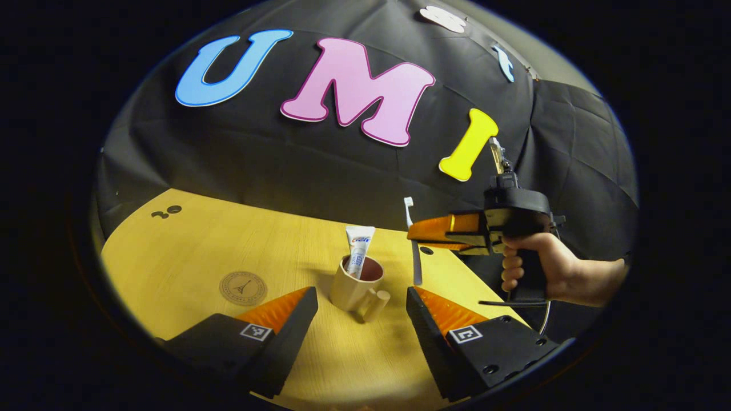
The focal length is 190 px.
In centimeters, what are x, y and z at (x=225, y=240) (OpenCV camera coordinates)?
(-33.1, 8.4, 33.9)

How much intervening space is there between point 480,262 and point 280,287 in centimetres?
91.5

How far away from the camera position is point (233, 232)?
380 mm

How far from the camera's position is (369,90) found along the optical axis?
1.223 ft

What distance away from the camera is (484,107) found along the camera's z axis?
452mm

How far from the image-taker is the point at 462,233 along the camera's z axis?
19.1 cm

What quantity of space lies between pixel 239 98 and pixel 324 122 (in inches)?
9.86

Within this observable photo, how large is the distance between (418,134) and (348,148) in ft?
0.684

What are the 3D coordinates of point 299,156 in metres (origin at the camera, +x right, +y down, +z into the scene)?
(-0.173, -0.161, 0.446)

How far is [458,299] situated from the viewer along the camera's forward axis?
14.87 inches

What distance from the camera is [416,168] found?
53.9 centimetres

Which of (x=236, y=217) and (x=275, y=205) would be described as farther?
(x=275, y=205)

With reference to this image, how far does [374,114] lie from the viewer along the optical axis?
0.415 m

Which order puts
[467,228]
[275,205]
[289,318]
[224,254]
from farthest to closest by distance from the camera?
[275,205] > [224,254] > [467,228] > [289,318]

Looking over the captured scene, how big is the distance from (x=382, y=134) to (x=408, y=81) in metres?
0.201

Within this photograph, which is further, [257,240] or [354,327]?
[257,240]

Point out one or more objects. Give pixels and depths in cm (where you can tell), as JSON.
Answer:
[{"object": "toothbrush", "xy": [415, 246]}, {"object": "wooden desktop", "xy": [188, 251]}, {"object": "beige cup", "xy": [349, 291], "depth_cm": 25.9}, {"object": "white toothpaste tube", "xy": [358, 249], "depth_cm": 27.5}, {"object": "round coaster", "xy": [243, 287], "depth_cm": 25.1}]

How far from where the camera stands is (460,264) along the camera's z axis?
563 millimetres
